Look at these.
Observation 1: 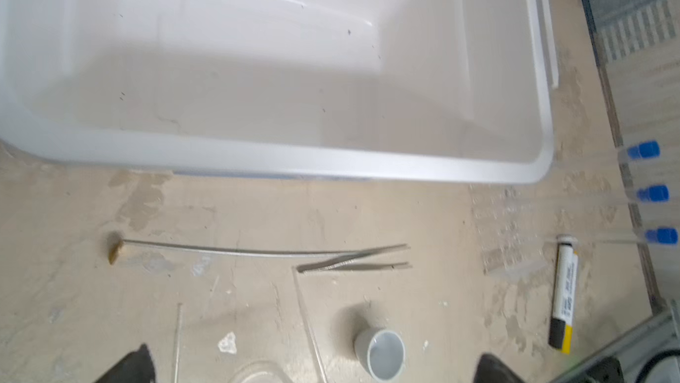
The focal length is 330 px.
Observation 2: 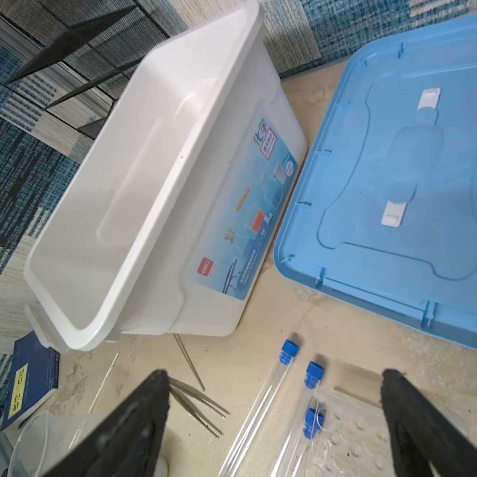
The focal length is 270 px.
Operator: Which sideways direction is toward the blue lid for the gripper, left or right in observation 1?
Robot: right
